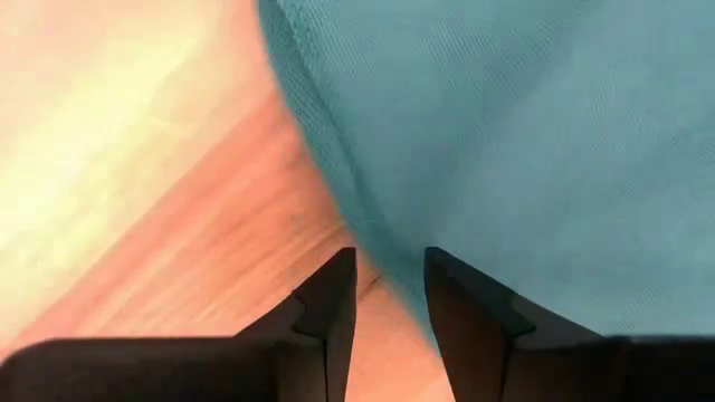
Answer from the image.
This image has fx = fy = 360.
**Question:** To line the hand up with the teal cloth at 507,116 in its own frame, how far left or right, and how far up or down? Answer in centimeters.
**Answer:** It's 3.2cm right and 4.4cm up.

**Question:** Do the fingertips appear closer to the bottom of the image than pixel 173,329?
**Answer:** No.

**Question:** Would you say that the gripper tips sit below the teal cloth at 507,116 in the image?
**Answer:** Yes.

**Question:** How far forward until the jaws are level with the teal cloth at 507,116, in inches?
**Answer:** Something like 0.4in.

